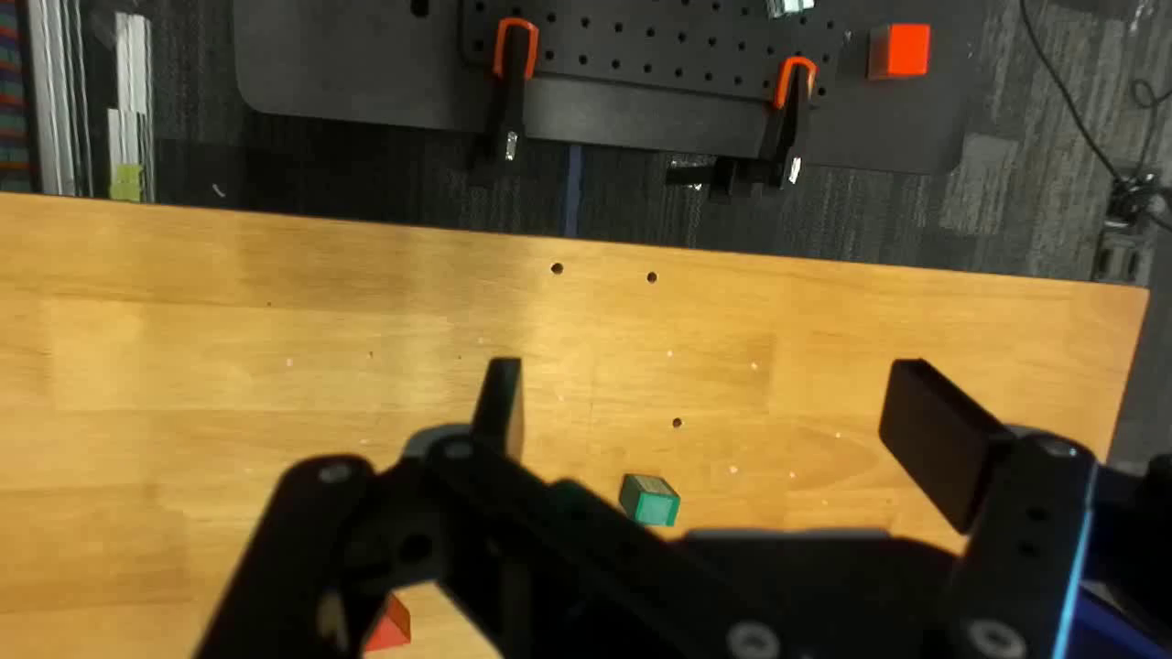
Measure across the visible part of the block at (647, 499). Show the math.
Physical size ≈ 5.3 cm
Opposite edges: (619, 497), (679, 503)
Size in the image = √((679 - 619)² + (503 - 497)²) = 60 px
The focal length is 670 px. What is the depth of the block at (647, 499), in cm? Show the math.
Depth = focal length × physical size / size in the image = 670 × 5.3 / 60 = 59.2 cm
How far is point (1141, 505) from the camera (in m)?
0.110
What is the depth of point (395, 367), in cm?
51.9
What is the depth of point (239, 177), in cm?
112.8
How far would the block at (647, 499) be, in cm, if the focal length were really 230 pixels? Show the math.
Depth = focal length × physical size / size in the image = 230 × 5.3 / 60 = 20.3 cm
